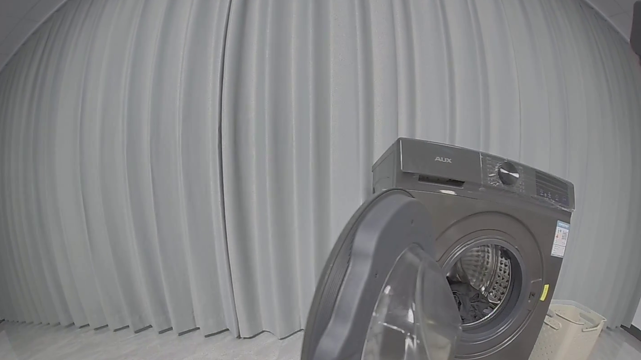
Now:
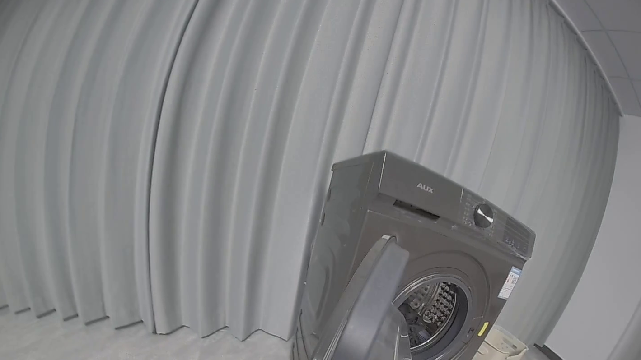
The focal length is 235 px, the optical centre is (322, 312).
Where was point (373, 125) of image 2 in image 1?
[401, 125]
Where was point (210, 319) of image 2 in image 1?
[286, 322]
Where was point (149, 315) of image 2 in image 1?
[234, 321]
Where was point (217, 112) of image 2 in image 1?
[267, 144]
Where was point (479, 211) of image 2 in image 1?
[502, 170]
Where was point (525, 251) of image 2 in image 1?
[566, 202]
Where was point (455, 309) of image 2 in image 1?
[511, 277]
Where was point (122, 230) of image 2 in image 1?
[206, 252]
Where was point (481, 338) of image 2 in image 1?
[545, 304]
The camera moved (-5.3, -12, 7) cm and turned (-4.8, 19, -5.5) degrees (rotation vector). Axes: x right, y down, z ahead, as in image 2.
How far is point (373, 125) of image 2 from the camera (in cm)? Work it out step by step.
Same point in image 1: (401, 125)
Lens distortion: too large to triangulate
Estimated depth ~ 75.3 cm
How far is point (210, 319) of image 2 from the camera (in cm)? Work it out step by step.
Same point in image 1: (286, 322)
Lens distortion: too large to triangulate
Estimated depth ~ 104.3 cm
